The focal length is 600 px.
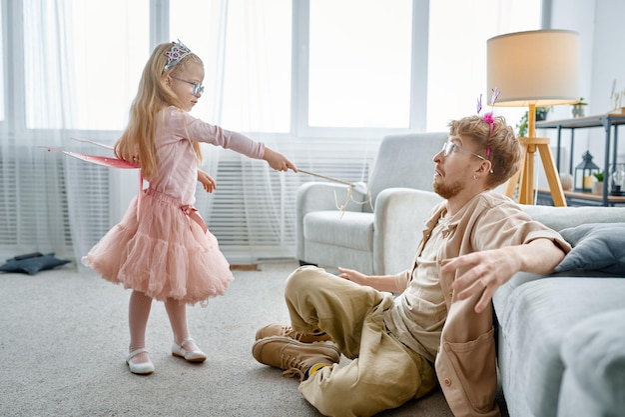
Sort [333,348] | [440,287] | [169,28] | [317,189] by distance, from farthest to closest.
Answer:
[169,28] > [317,189] > [333,348] > [440,287]

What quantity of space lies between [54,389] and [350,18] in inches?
123

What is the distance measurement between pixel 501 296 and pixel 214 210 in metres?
2.98

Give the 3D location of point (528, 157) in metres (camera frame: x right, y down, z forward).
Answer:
(1.09, -0.26, 3.03)

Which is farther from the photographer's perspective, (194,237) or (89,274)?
(89,274)

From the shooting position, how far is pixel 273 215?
3984 millimetres

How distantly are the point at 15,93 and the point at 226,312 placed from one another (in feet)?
7.69

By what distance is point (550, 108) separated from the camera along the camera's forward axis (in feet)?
13.5

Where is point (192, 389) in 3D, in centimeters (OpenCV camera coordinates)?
(-35, 53, 174)

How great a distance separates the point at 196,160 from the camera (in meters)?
2.08

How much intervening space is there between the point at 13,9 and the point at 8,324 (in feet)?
7.66

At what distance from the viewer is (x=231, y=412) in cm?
157

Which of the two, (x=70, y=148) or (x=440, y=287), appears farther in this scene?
(x=70, y=148)

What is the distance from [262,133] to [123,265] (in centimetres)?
216

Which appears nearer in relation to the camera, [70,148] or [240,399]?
[240,399]

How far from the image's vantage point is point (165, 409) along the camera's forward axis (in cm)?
159

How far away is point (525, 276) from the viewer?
121 centimetres

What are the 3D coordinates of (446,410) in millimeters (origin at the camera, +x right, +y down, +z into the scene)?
(354, 532, 1578)

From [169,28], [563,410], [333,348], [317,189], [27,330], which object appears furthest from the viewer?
[169,28]

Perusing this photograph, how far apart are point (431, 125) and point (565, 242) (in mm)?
3018

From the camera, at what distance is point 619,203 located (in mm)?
3135

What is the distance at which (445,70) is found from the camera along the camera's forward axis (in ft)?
13.4

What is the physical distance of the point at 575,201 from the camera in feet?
11.3
